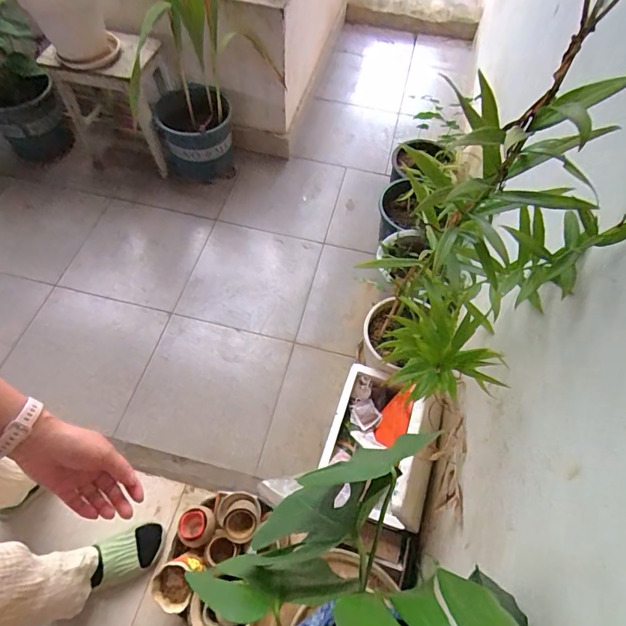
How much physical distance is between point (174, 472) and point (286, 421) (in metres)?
0.319

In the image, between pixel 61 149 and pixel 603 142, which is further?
pixel 61 149

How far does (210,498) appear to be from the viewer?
1.080 meters

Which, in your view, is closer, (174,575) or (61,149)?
(174,575)

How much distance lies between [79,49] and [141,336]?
855mm

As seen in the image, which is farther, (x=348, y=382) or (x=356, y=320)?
(x=356, y=320)

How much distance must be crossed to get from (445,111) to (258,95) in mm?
607

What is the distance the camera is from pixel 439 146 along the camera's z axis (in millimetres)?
1369

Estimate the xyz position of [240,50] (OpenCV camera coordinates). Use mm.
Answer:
(-223, -808, 1293)

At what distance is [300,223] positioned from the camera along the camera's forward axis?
1.623 m

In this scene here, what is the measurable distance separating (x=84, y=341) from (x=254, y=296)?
0.527 m

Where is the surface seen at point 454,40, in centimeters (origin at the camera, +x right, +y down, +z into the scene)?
(59.7, -115.4, 177.5)

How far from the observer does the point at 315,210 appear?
163.7 centimetres

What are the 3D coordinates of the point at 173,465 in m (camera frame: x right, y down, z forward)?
(-0.366, 0.399, 1.099)

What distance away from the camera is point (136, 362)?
1236 millimetres

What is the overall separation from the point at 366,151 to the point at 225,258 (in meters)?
0.680

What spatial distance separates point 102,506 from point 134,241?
3.946ft

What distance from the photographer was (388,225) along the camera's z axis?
1.356 metres

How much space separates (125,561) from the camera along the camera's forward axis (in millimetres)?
963

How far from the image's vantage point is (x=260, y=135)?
152.0cm

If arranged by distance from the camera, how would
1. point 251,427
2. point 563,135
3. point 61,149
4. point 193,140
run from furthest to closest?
point 61,149
point 193,140
point 251,427
point 563,135

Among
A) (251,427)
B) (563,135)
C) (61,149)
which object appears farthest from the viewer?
(61,149)

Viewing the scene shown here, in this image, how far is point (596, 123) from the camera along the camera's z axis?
417mm
